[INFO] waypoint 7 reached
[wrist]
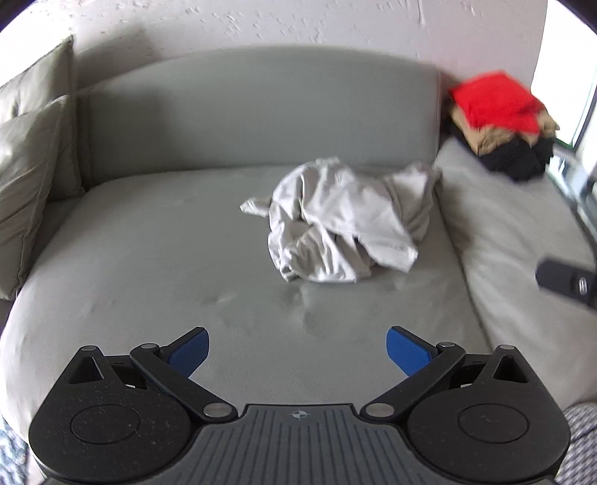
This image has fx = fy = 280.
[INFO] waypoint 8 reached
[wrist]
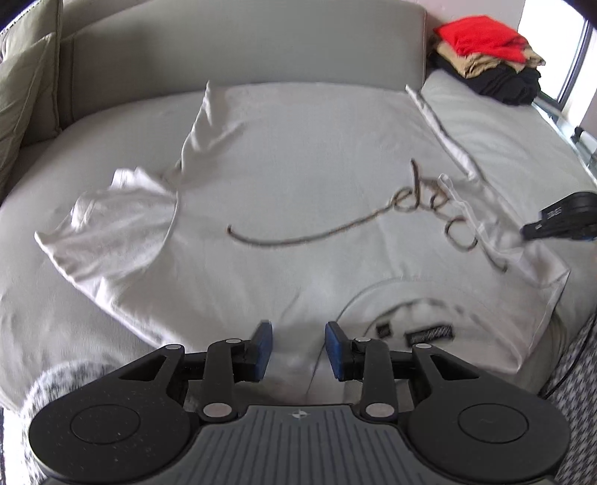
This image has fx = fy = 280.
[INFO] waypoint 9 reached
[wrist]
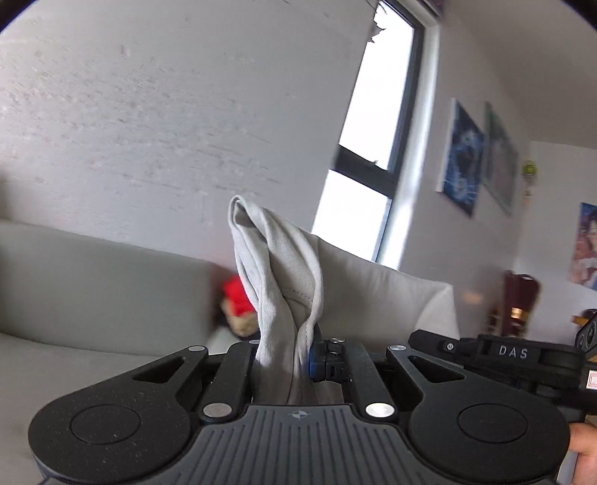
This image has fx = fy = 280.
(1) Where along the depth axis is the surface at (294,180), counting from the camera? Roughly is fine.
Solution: Around 908 mm
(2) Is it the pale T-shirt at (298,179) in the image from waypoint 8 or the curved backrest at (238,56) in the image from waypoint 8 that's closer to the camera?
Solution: The pale T-shirt
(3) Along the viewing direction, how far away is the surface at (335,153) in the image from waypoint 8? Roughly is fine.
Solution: Around 313 mm
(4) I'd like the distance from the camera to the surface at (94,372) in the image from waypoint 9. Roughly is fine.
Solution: Around 411 mm
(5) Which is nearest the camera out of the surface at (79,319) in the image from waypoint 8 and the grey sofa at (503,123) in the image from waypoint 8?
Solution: The surface at (79,319) in the image from waypoint 8
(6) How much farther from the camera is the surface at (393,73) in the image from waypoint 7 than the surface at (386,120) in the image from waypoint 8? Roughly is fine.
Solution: 70 mm
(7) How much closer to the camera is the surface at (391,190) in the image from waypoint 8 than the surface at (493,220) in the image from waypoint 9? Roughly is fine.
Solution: 1553 mm
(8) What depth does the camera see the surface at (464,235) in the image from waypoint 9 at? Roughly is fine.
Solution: Around 1592 mm
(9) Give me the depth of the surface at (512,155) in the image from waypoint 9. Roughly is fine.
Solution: Around 1884 mm
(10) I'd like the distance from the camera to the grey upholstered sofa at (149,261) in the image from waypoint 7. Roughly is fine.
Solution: Around 370 mm
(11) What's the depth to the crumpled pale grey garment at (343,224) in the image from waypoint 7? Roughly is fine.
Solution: Around 353 mm
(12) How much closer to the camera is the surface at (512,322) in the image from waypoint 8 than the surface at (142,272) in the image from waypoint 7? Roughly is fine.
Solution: 183 mm
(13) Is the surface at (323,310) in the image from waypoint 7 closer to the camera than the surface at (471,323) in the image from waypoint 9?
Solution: Yes
